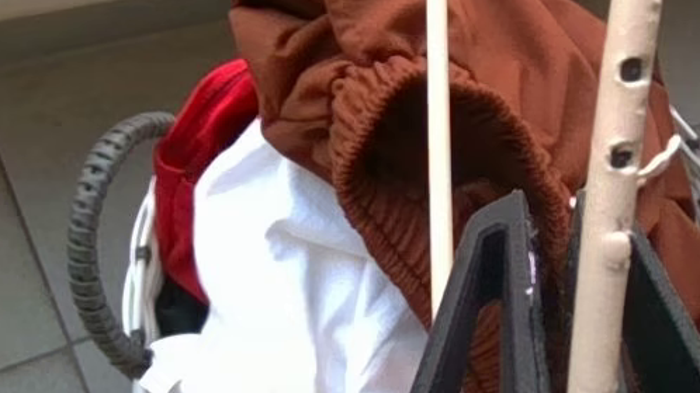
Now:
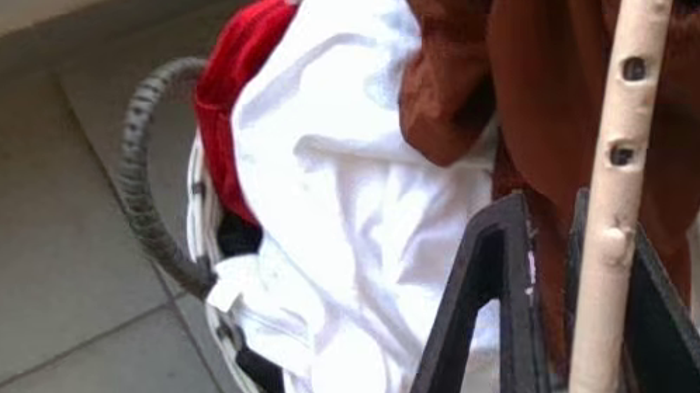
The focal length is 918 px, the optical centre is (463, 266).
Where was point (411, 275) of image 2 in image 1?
[375, 385]
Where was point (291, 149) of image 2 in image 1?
[263, 232]
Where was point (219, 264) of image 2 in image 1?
[156, 342]
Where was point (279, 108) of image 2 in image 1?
[250, 184]
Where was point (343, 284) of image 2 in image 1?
[300, 385]
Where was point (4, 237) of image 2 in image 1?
out of view
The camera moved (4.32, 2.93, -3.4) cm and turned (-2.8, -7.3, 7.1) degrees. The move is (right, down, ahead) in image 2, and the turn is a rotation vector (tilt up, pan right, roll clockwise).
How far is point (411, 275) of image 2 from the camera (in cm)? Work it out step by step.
In image 1: (375, 385)
Lens distortion: small
Corrected for the turn = (375, 385) rotated by (2.8, 7.3, -7.1) degrees = (505, 342)
Parallax in x = 505 - 411 = 94 px
Pixels from centre = 505 - 463 = 42 px
Depth = (focal length * move right - pixels from centre * move ahead) / parallax = (918 * 4.32 - 42 * (-3.4)) / 94 = (3965.76 - (-142.8)) / 94 = 4108.56 / 94 = 43.7 cm
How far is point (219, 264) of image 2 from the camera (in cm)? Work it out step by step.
In image 1: (156, 342)
Lens distortion: small
Corrected for the turn = (156, 342) rotated by (2.8, 7.3, -7.1) degrees = (290, 324)
Parallax in x = 290 - 219 = 71 px
Pixels from centre = 290 - 463 = -173 px
Depth = (focal length * move right - pixels from centre * move ahead) / parallax = (918 * 4.32 - (-173) * (-3.4)) / 71 = (3965.76 - 588.2) / 71 = 3377.56 / 71 = 47.6 cm
